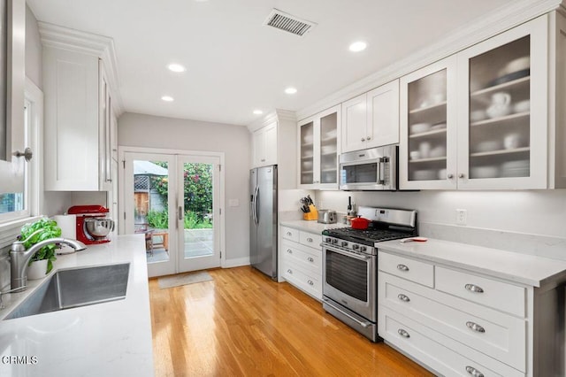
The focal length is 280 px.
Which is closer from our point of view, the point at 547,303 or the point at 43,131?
the point at 547,303

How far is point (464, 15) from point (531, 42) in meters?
0.44

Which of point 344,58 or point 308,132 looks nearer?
point 344,58

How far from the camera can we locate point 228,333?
2697 millimetres

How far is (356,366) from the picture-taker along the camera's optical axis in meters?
2.17

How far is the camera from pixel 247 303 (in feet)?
11.1

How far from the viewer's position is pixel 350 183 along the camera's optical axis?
3160mm

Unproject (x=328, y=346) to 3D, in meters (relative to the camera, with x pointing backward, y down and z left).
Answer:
(-2.46, 1.39, -0.40)

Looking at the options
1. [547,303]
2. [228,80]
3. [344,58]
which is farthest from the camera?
[228,80]

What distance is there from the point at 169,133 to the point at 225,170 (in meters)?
1.08

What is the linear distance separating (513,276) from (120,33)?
10.0ft

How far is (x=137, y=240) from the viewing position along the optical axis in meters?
2.66

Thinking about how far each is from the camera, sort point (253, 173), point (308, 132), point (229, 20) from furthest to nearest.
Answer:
point (253, 173), point (308, 132), point (229, 20)

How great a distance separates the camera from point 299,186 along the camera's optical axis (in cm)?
420

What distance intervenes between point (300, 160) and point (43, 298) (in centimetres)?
330

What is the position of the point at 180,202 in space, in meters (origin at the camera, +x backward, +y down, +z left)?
(-4.55, 0.22, 1.66)

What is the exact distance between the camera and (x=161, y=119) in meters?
4.47

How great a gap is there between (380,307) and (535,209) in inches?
54.5

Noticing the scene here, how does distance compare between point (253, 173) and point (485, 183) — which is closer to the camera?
point (485, 183)

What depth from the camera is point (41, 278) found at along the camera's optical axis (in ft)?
4.80

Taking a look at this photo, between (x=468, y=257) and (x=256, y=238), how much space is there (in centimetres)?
328

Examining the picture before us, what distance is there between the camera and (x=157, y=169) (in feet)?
14.6

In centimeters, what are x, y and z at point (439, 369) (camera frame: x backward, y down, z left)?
(-197, 127, -110)
